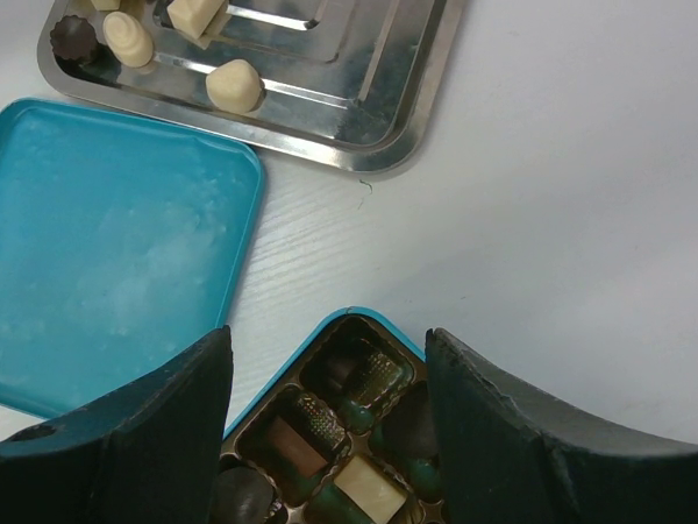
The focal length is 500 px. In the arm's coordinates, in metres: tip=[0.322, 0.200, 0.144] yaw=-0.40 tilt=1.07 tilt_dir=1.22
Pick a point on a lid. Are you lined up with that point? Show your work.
Lid: at (83, 280)
Where the gripper would land if lowered vertically: (347, 352)
Gap right in the picture ≈ -0.162 m
Gap up in the picture ≈ 0.045 m
Picture right, in the arm's axes = (cos(yaw), sin(yaw)) = (cos(-0.40), sin(-0.40)) = (0.921, -0.389)
Picture up, in the arm's axes = (-sin(yaw), cos(yaw)) = (0.389, 0.921)
Move = gap right × picture right + gap up × picture up = -0.162 × (0.921, -0.389) + 0.045 × (0.389, 0.921) = (-0.132, 0.104) m
Target = tip + move = (0.322, 0.200) + (-0.132, 0.104) = (0.190, 0.304) m
Length of the move = √((-0.132)² + 0.104²) = 0.168 m
Lined up (within 0.02 m)? 0.168 ≥ 0.02, so no
